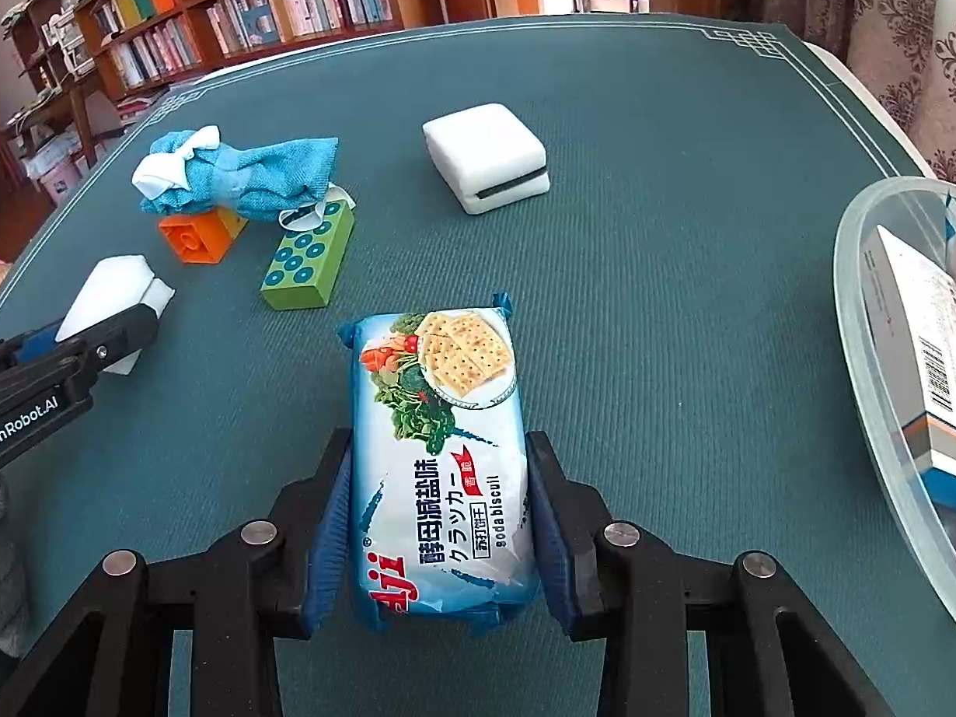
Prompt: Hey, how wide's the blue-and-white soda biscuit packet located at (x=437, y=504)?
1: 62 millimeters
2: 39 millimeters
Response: 2

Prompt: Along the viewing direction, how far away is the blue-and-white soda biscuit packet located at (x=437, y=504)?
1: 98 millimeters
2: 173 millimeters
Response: 1

